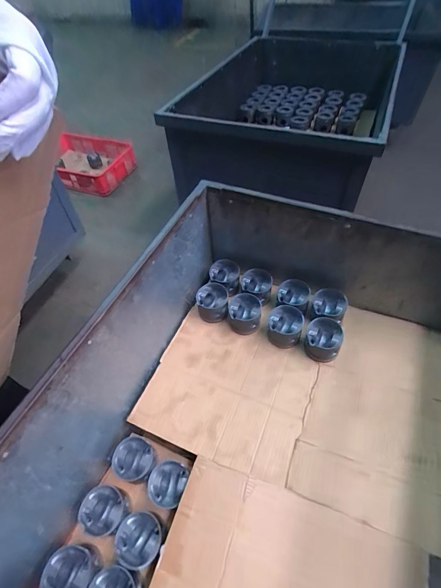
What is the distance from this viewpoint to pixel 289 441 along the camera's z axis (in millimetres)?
681

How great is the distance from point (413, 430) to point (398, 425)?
0.102 ft

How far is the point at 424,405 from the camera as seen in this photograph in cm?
71.0

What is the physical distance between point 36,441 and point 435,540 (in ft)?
2.363

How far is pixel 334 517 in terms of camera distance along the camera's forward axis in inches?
23.19

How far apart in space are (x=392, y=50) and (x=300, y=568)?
2022 mm

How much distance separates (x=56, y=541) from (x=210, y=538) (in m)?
0.330

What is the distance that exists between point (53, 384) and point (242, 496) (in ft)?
1.390

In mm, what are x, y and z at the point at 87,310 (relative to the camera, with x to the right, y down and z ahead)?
(-623, 75, 1443)

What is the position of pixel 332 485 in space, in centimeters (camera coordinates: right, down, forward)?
(22.6, 38.7, 62.3)

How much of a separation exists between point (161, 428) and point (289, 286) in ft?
1.634

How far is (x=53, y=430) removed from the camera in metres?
0.520

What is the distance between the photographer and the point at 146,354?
0.756 metres

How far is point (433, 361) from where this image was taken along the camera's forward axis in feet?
2.487

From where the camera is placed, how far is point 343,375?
771 mm

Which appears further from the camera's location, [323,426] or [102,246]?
[102,246]

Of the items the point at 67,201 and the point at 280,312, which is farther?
the point at 67,201

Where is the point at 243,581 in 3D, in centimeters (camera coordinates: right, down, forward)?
(4.2, 51.4, 55.1)

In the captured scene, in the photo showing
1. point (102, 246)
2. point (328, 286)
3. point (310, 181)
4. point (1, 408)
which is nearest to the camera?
point (1, 408)

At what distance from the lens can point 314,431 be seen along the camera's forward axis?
691mm

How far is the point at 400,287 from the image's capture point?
743 millimetres

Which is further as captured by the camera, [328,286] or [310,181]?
[310,181]

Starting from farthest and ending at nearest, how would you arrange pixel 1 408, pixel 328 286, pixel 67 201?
pixel 67 201 → pixel 328 286 → pixel 1 408
